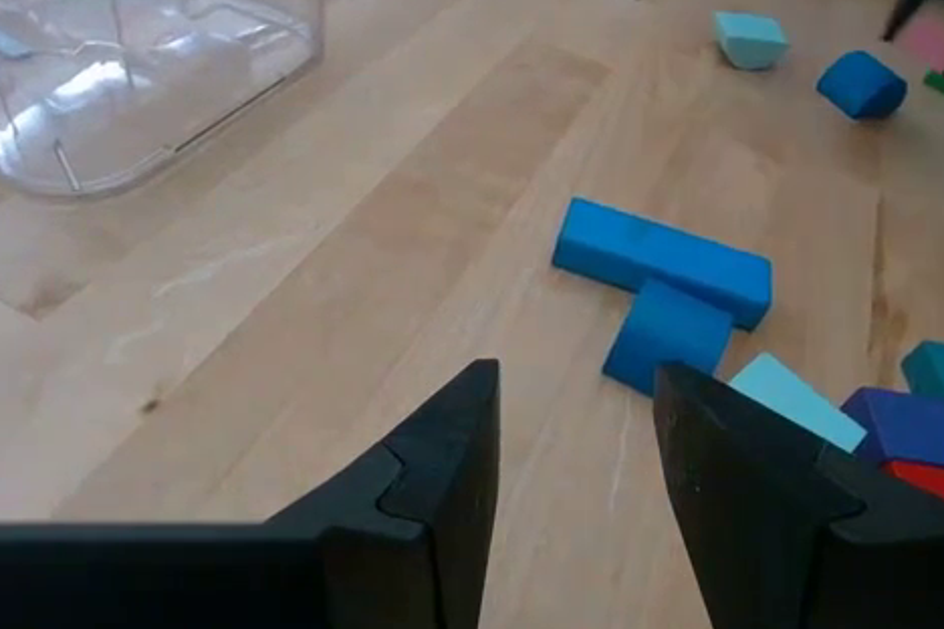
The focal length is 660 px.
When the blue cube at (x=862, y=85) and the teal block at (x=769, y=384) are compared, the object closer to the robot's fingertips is the teal block.
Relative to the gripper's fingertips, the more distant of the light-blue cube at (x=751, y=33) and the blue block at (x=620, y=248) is the light-blue cube.
